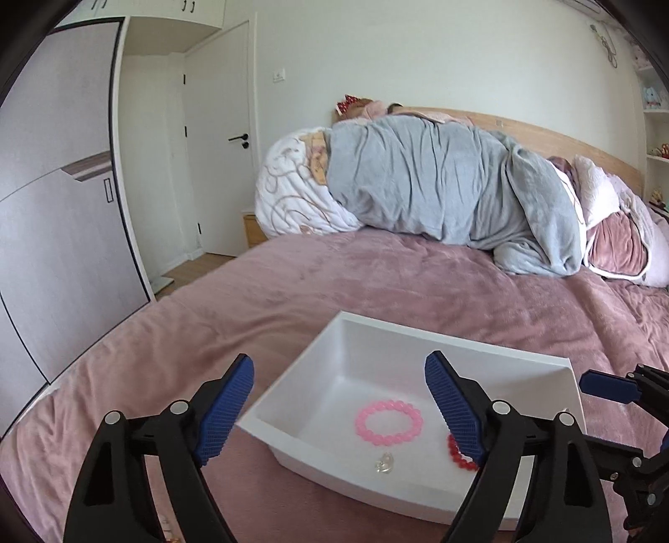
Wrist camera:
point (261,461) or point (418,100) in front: point (261,461)
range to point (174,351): 32.3 centimetres
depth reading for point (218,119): 151.3 centimetres
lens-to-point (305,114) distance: 128.7 centimetres
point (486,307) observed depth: 44.8 centimetres
